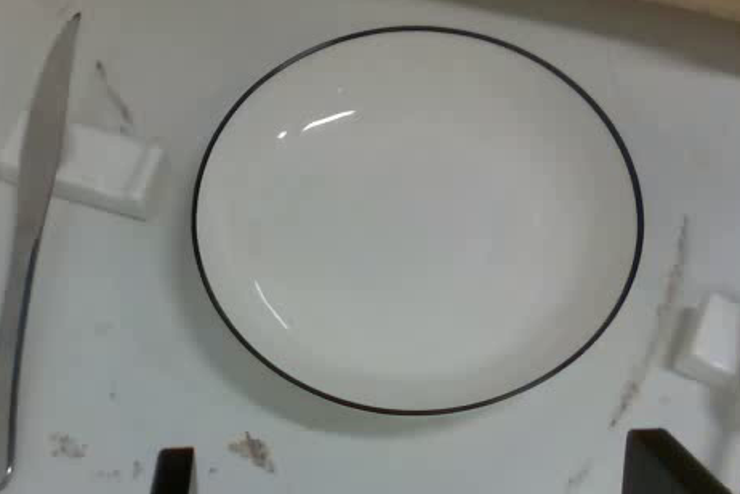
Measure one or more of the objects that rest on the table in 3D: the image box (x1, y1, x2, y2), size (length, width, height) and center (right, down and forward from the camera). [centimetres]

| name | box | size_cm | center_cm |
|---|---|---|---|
| white plate | [192, 27, 642, 414] | [18.0, 16.7, 3.4] | [1.7, -1.1, 42.4] |

